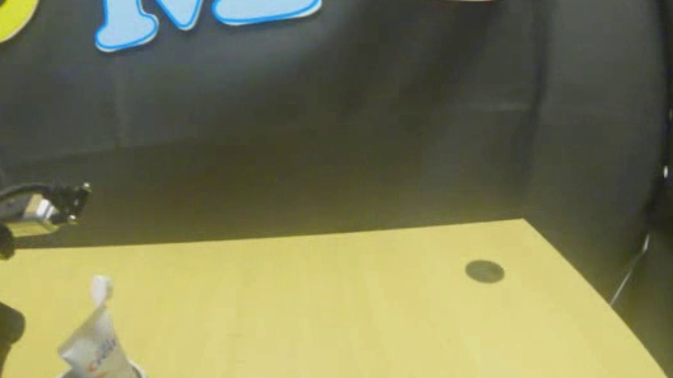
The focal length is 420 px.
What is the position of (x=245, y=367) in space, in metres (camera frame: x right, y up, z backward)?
(-0.082, -0.194, -0.351)

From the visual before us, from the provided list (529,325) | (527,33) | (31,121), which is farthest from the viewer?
(31,121)

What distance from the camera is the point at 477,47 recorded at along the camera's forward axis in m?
0.520

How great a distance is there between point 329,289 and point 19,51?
684 millimetres

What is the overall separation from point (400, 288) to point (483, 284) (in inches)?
4.22

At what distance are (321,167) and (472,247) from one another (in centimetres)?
25.5

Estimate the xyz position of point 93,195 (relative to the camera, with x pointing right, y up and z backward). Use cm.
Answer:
(-41.5, -0.5, -61.6)

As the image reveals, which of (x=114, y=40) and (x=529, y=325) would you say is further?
(x=114, y=40)

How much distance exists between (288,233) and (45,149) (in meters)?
0.463

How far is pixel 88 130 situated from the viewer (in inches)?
22.80

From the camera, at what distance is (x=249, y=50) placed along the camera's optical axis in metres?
0.529

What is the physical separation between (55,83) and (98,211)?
27.3 centimetres

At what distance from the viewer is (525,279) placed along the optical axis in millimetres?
478

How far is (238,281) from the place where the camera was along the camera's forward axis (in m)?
0.504

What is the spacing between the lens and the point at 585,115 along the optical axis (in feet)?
1.734

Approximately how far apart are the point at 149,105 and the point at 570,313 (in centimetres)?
66.0

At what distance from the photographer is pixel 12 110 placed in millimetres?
549

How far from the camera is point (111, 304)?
44.7 centimetres

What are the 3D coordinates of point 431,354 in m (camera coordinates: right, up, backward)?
(0.100, -0.180, -0.367)

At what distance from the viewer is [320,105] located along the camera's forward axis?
1.825 ft

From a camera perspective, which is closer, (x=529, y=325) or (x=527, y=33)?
(x=529, y=325)

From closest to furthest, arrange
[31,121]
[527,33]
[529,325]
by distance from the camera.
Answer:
[529,325] < [527,33] < [31,121]
